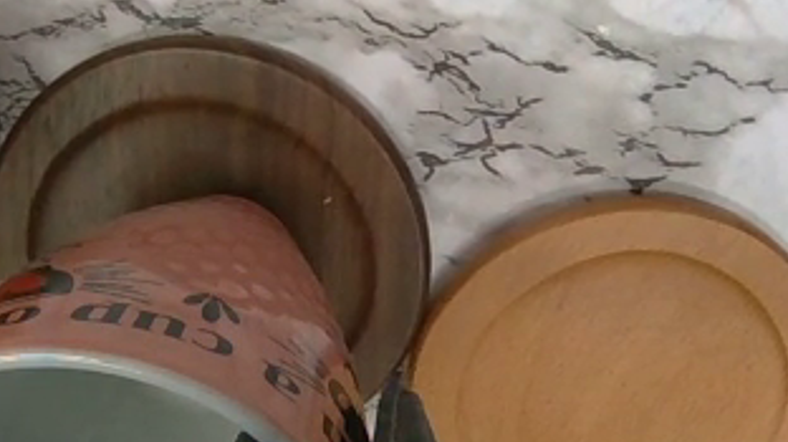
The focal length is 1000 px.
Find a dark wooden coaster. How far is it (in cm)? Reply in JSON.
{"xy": [167, 119], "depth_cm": 18.7}
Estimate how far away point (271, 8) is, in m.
0.185
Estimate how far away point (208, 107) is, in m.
0.186
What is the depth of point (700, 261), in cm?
19.7
